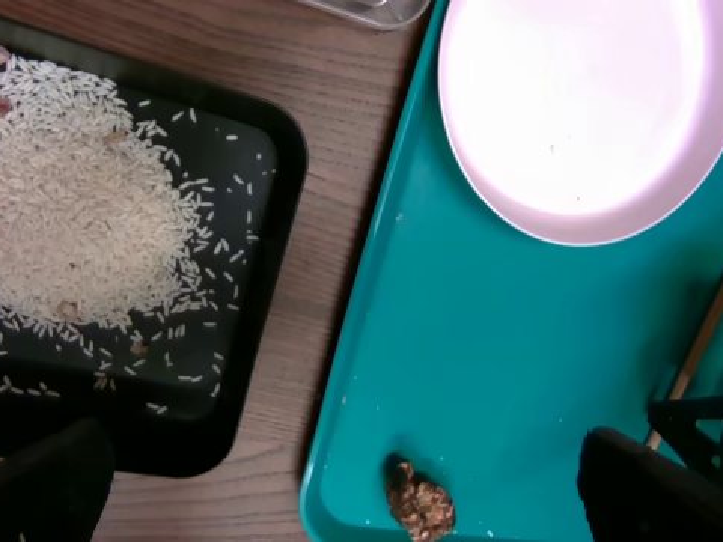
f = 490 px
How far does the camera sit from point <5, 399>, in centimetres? 24.5 centimeters
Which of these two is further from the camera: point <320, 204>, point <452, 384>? point <452, 384>
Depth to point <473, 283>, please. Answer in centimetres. 29.4 centimeters
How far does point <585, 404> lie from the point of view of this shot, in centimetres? 33.5 centimeters
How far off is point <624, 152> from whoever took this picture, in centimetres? 29.5 centimeters
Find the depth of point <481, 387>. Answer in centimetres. 31.2 centimeters
